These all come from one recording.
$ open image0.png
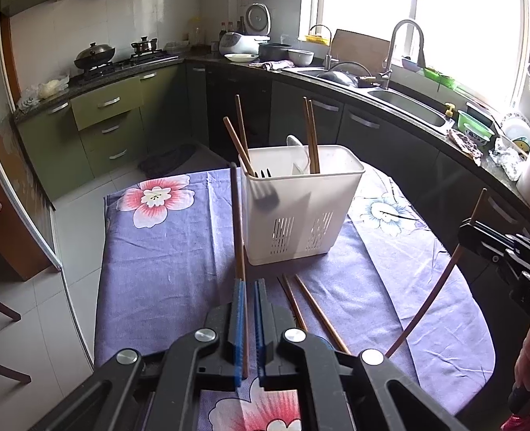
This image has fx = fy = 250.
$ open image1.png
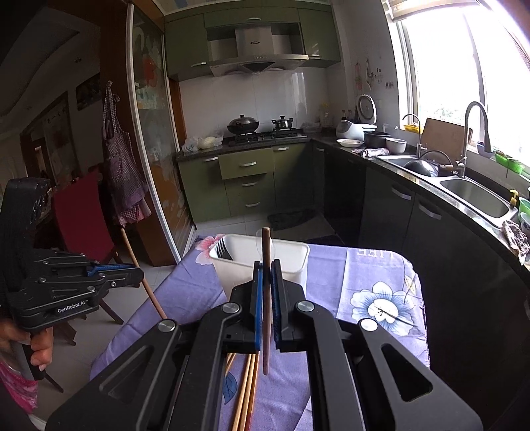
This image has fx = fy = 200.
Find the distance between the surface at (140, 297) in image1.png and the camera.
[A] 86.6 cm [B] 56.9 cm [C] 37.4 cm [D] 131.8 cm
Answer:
[D] 131.8 cm
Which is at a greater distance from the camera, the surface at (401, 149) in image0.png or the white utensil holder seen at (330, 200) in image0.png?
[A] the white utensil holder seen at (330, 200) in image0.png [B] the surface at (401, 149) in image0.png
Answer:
[B] the surface at (401, 149) in image0.png
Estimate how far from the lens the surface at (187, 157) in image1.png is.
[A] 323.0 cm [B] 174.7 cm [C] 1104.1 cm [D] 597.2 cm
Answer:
[B] 174.7 cm
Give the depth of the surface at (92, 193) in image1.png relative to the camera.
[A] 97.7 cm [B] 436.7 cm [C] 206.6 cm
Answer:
[A] 97.7 cm
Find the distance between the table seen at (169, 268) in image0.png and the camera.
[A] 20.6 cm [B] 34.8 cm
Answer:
[B] 34.8 cm
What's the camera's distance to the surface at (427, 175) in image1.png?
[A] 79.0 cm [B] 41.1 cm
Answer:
[A] 79.0 cm
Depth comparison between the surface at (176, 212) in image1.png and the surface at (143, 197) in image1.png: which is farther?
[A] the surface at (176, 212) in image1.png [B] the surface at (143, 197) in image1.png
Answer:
[A] the surface at (176, 212) in image1.png
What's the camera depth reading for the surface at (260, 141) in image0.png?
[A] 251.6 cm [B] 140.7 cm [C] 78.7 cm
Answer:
[B] 140.7 cm
